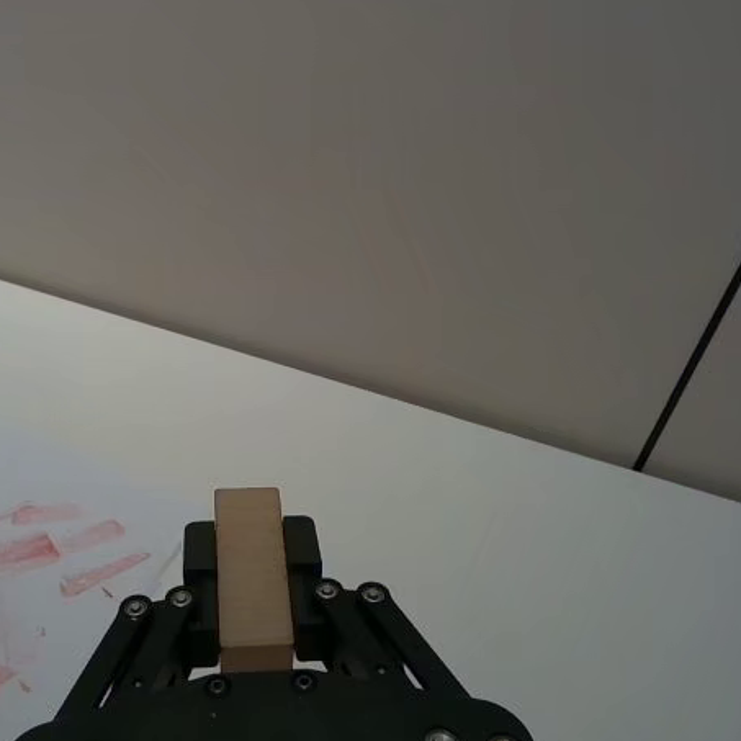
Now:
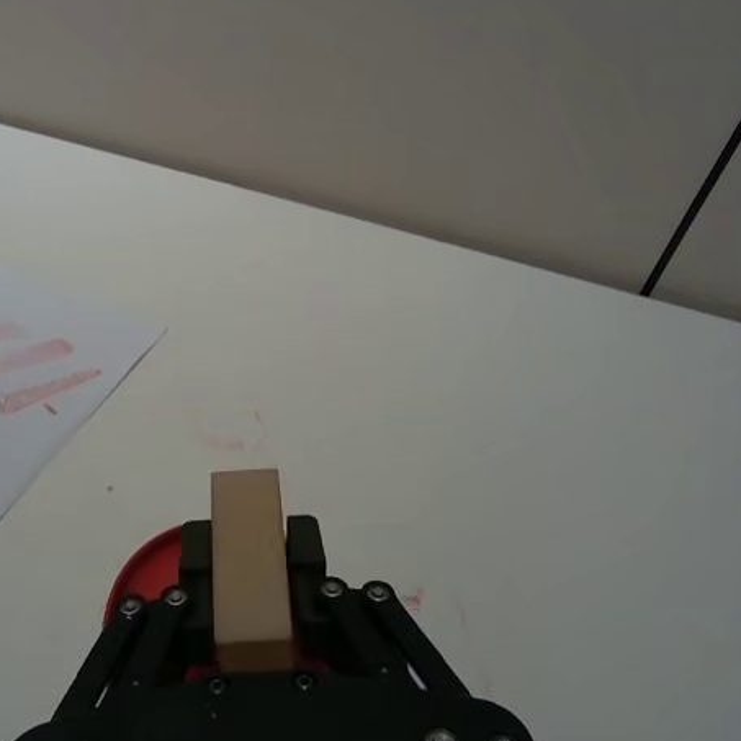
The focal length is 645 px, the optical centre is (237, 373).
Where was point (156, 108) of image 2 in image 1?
[193, 291]
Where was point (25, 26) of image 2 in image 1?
[82, 221]
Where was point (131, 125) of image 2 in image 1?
[171, 303]
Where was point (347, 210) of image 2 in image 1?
[364, 383]
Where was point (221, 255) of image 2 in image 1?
[253, 436]
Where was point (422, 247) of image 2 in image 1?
[432, 426]
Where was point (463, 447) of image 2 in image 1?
[473, 633]
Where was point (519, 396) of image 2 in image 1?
[523, 581]
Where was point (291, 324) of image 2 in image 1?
[317, 507]
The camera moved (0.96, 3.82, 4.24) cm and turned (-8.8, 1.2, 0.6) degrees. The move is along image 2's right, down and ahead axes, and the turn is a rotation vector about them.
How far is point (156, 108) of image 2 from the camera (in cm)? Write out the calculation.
Match in image 1: (193, 291)
Lens distortion: small
Without the rotation = (193, 291) rotated by (8.8, -1.2, -0.6) degrees = (176, 188)
Disparity in y = 188 - 108 = 80 px
Pixels from centre = 188 - 373 = -185 px
Depth = (focal length * move down - pixels from centre * move ahead) / disparity = (645 * 3.82 - (-185) * 4.24) / 80 = (2463.9 - (-784.4)) / 80 = 3248.3 / 80 = 40.6 cm
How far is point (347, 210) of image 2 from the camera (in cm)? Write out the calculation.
Match in image 1: (364, 383)
Lens distortion: small
Without the rotation = (364, 383) rotated by (8.8, -1.2, -0.6) degrees = (351, 282)
Disparity in y = 282 - 210 = 72 px
Pixels from centre = 282 - 373 = -91 px
Depth = (focal length * move down - pixels from centre * move ahead) / disparity = (645 * 3.82 - (-91) * 4.24) / 72 = (2463.9 - (-385.84)) / 72 = 2849.74 / 72 = 39.6 cm
